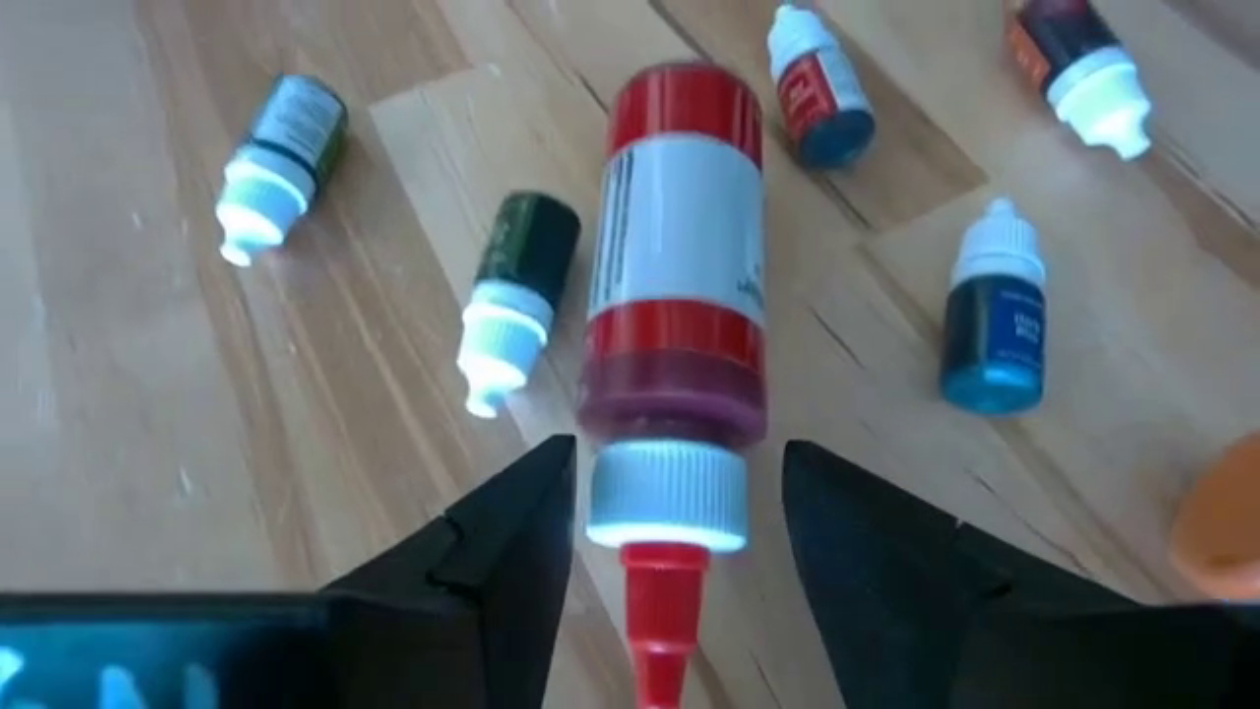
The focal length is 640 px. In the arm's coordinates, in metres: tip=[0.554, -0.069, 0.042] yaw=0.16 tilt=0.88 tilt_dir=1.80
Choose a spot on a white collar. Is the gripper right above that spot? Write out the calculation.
White collar: at (666, 493)
Going straight down, the gripper lands at: (692, 471)
Offset right in the picture ≈ -0.005 m
Offset up in the picture ≈ -0.009 m
Picture right, in the arm's axes = (cos(yaw), sin(yaw)) = (cos(0.16), sin(0.16)) = (0.987, 0.159)
Picture up, in the arm's axes = (-sin(yaw), cos(yaw)) = (-0.159, 0.987)
Move = offset right · picture right + offset up · picture up = -0.005 · (0.987, 0.159) + (-0.009) · (-0.159, 0.987) = (-0.004, -0.010) m
Goal = tip + move = (0.554, -0.069) + (-0.004, -0.010) = (0.550, -0.079) m
Length of the move = √((-0.004)² + (-0.010)²) = 0.011 m
Lined up (within 0.02 m)? 0.011 < 0.02, so yes
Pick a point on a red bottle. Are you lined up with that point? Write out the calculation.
Red bottle: at (680, 257)
Going straight down, the gripper lands at: (692, 471)
Offset right in the picture ≈ 0.000 m
Offset up in the picture ≈ 0.028 m
Picture right, in the arm's axes = (cos(yaw), sin(yaw)) = (cos(0.16), sin(0.16)) = (0.987, 0.159)
Picture up, in the arm's axes = (-sin(yaw), cos(yaw)) = (-0.159, 0.987)
Move = offset right · picture right + offset up · picture up = 0.000 · (0.987, 0.159) + 0.028 · (-0.159, 0.987) = (-0.004, 0.028) m
Goal = tip + move = (0.554, -0.069) + (-0.004, 0.028) = (0.550, -0.041) m
Length of the move = √((-0.004)² + 0.028²) = 0.028 m
Lined up (within 0.02 m)? 0.028 ≥ 0.02, so no
